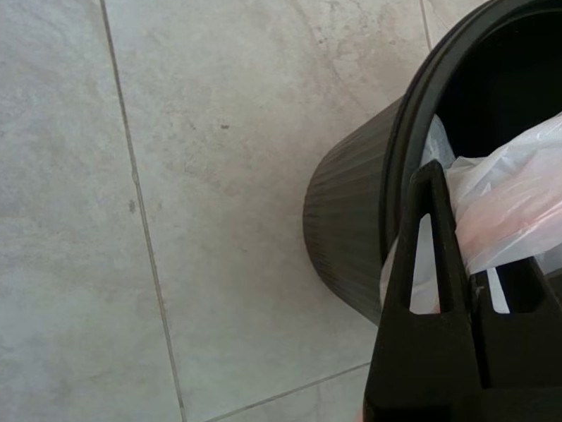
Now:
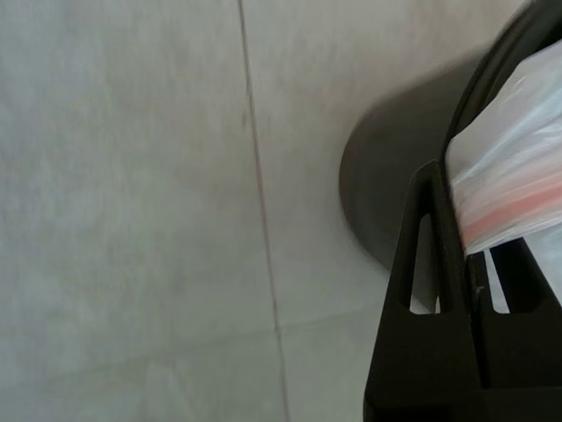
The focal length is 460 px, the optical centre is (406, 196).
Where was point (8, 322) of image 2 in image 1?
out of view
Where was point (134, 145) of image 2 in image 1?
[4, 248]
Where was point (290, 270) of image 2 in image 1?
[196, 361]
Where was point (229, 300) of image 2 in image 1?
[127, 404]
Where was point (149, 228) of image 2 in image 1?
[25, 337]
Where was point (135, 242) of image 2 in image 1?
[9, 355]
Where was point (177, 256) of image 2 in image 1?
[61, 363]
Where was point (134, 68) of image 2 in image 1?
[1, 168]
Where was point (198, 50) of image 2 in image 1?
[75, 143]
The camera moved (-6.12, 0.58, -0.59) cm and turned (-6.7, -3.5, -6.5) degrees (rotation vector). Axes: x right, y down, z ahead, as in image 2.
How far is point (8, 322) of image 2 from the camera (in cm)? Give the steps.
In image 1: out of view, so can't triangulate
Depth by eye ≈ 34.2 cm
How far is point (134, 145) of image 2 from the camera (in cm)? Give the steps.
In image 1: (4, 248)
Lens distortion: small
Without the rotation = (4, 248) rotated by (6.7, 3.5, 6.5) degrees = (51, 151)
Shift in x = 51 − 134 = -83 px
Pixels from centre = 51 − 406 = -355 px
Depth = (focal length × move right − pixels from centre × move ahead) ÷ shift = (460 × (-6.12) − (-355) × (-0.59)) ÷ (-83) = (-2815.2 − 209.45) ÷ (-83) = -3024.65 ÷ (-83) = 36.4 cm
